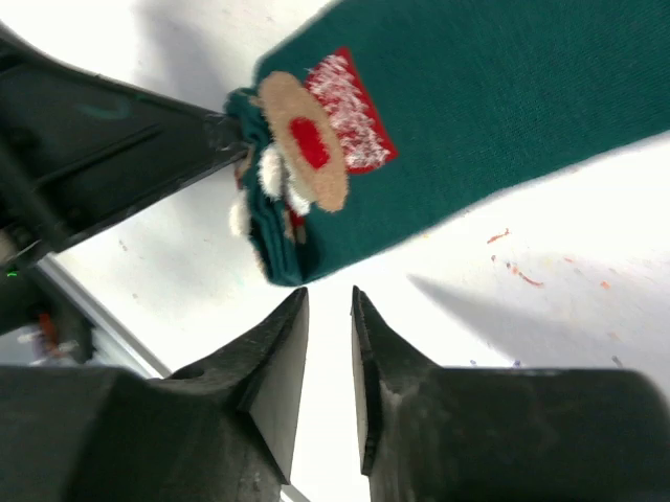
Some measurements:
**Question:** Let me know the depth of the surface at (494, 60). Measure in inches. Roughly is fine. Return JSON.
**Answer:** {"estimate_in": 5}

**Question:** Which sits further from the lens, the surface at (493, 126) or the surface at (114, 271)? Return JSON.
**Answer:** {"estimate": "surface at (114, 271)"}

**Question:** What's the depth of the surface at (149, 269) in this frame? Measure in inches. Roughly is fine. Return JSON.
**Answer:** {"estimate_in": 11}

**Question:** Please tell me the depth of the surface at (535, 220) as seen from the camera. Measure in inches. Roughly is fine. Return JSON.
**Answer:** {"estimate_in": 5}

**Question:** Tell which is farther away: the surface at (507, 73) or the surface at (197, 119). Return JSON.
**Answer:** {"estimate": "surface at (197, 119)"}

